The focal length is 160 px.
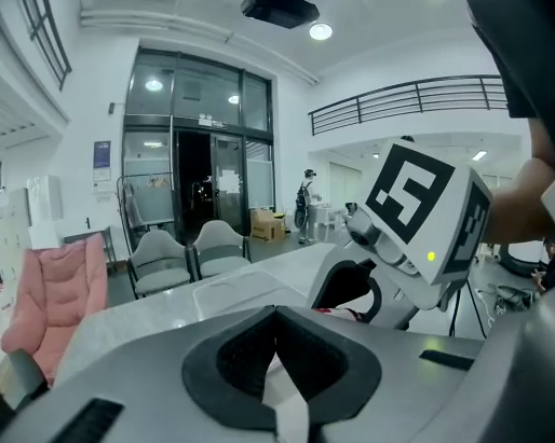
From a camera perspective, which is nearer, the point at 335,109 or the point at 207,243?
the point at 207,243

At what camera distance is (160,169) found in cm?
268.9

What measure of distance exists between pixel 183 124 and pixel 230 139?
115.7 cm

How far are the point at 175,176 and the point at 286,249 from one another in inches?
107.55

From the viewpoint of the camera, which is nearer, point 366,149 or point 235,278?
point 235,278

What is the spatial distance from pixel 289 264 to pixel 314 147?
505.7 cm

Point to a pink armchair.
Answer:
(56, 291)

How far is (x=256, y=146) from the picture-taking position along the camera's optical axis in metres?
4.213

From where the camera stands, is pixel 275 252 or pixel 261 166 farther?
pixel 261 166

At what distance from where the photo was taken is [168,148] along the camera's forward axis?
2.737 metres

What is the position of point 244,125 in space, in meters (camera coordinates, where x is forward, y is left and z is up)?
(3.837, 0.833, 2.490)

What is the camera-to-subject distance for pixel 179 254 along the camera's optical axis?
1.344 m

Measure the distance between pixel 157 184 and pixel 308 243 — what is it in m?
3.398

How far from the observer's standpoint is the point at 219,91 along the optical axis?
326.4cm

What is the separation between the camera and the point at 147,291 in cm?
94.6

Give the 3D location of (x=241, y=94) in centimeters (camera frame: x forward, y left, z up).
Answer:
(363.3, 92.4, 336.8)

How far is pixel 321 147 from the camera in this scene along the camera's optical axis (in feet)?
15.578

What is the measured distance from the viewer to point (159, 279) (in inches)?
43.60
